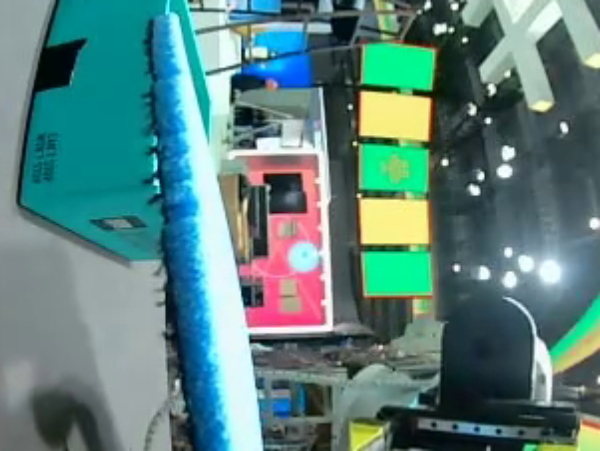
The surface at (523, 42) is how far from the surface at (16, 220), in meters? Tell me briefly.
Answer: Between the surface at (16, 220) and the surface at (523, 42), the distance is 6.370 meters.
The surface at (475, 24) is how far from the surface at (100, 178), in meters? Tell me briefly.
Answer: Between the surface at (100, 178) and the surface at (475, 24), the distance is 7.482 meters.
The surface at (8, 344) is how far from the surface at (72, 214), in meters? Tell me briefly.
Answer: Between the surface at (72, 214) and the surface at (8, 344), the distance is 0.148 meters.
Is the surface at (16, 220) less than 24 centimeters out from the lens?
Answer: no
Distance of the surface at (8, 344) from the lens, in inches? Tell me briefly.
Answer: The distance between the lens and the surface at (8, 344) is 11.8 inches.
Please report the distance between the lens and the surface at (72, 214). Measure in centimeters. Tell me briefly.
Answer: The surface at (72, 214) is at a depth of 39.2 centimeters.
